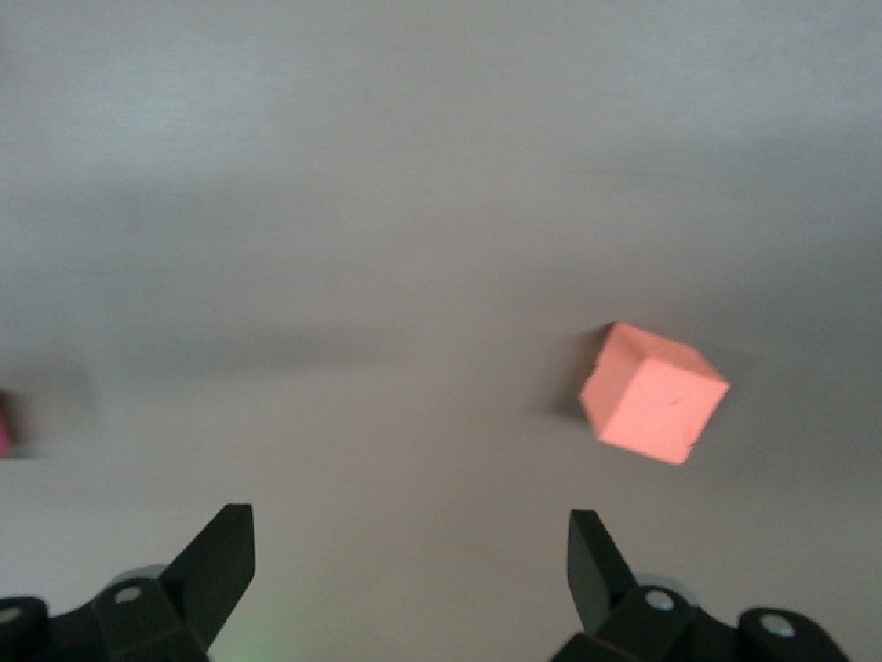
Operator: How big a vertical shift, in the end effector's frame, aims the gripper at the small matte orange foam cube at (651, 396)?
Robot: up: 0.4 inches
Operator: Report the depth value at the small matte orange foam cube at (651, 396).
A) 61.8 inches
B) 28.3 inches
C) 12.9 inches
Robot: C)
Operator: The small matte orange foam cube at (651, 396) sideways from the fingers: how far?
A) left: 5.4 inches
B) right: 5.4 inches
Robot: B)
